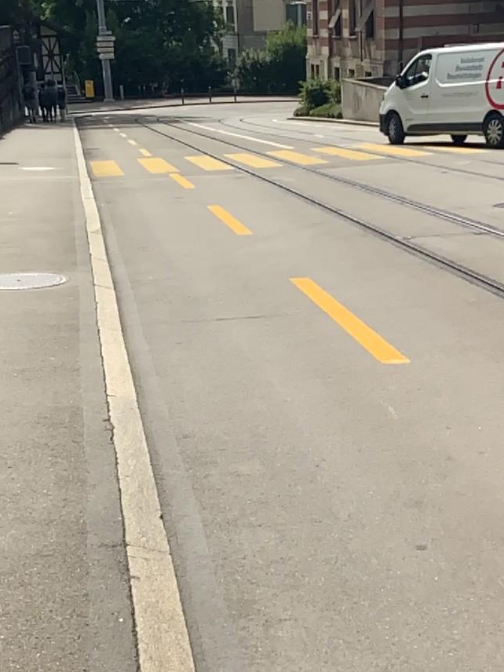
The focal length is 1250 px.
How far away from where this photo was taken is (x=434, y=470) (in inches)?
181

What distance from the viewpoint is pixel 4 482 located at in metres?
4.54

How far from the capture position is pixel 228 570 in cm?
382

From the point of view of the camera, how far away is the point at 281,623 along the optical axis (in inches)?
136

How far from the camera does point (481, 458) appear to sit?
15.3 feet

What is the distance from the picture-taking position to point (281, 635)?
134 inches
